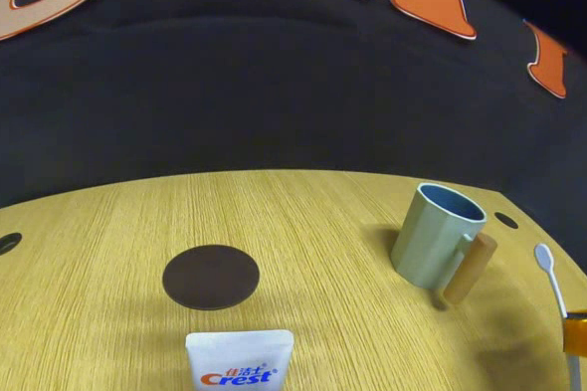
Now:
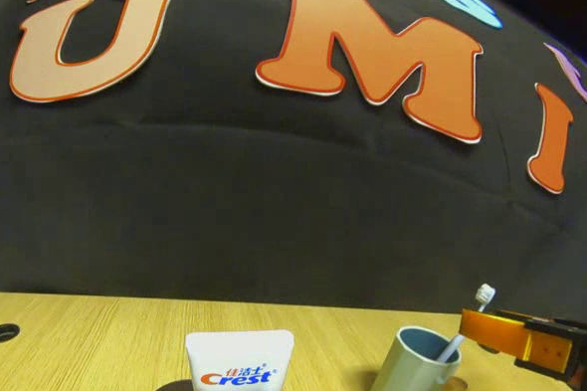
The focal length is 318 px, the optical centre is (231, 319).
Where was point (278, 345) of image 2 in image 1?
moved
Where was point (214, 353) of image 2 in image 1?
moved
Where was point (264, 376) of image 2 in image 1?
moved
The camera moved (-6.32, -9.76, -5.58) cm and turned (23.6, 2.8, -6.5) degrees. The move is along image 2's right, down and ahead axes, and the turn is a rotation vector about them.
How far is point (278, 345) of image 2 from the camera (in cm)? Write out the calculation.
In image 1: it moved, so can't triangulate
Estimated depth ≈ 10.1 cm
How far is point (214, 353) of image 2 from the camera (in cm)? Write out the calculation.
In image 1: it moved, so can't triangulate
Estimated depth ≈ 10.2 cm
